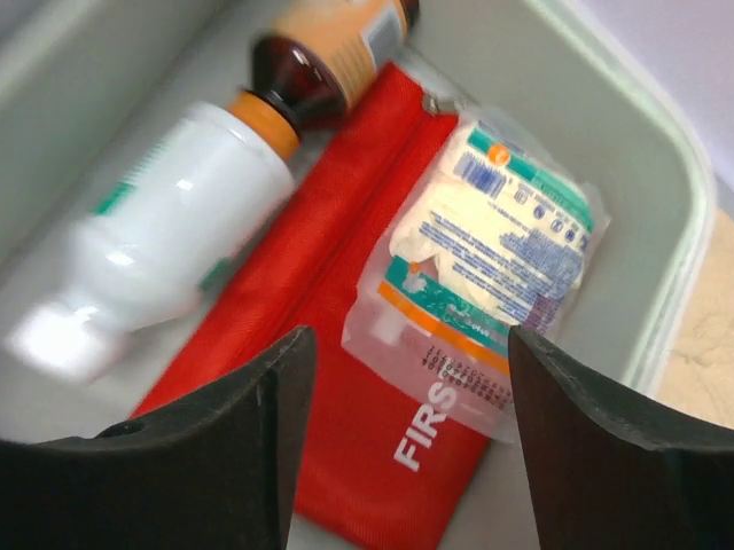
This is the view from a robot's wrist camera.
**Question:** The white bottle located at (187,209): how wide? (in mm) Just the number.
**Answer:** 43

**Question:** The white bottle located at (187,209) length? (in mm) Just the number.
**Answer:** 102

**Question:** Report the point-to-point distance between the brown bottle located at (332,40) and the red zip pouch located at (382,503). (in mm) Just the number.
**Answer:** 182

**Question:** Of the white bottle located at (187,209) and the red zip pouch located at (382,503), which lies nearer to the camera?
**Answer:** white bottle

